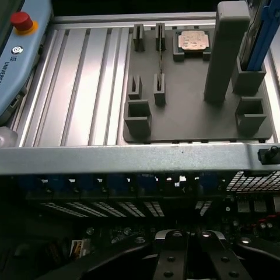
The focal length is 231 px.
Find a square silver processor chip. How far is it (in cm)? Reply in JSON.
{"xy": [192, 41], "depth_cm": 37.8}
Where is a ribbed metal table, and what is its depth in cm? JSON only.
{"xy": [87, 87], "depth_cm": 36.8}
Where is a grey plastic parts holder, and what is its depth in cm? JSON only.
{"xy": [186, 111], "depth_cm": 34.0}
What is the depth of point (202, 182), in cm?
15.7
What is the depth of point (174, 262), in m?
0.082
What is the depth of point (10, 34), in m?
0.371
